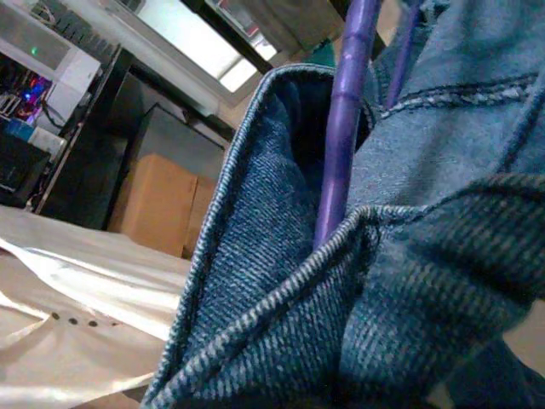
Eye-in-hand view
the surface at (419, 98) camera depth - 111 mm
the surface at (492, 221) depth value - 67 mm
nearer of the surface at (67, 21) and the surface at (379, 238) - The surface at (379, 238)
